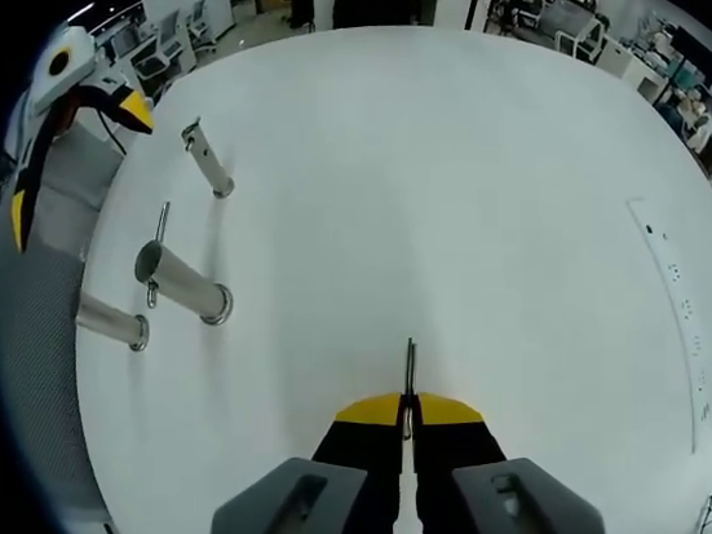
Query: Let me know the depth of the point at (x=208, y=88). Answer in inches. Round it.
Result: 11 inches
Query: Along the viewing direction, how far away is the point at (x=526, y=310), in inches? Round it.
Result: 5 inches
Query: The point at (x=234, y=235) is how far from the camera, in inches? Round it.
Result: 7 inches
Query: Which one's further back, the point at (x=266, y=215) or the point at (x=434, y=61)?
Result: the point at (x=434, y=61)
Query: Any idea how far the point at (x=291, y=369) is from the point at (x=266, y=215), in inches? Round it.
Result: 4 inches
